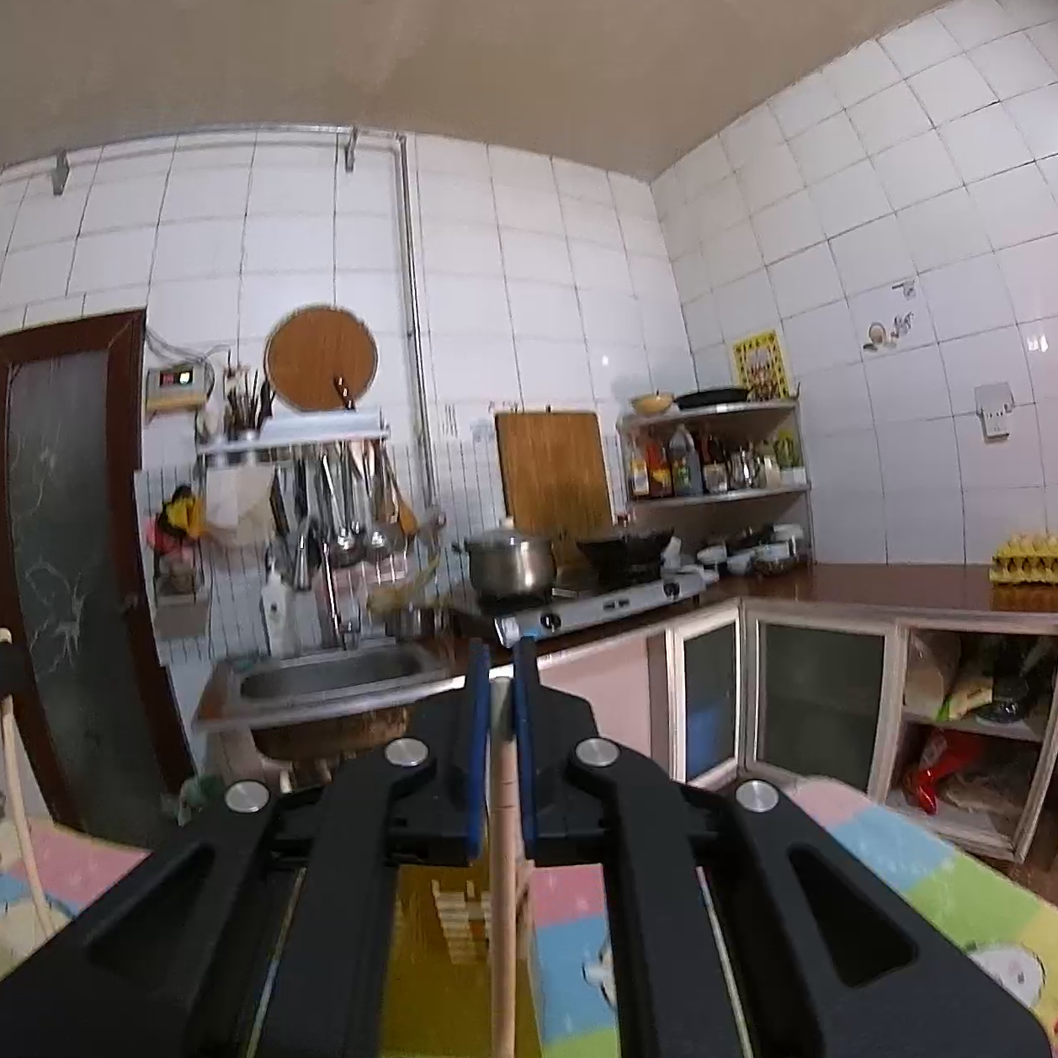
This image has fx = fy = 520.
The physical width of the steel pot near [507, 561] comes out to 0.24 meters.
The distance between the lens and the gas stove near [577, 608] is 1.33 meters.
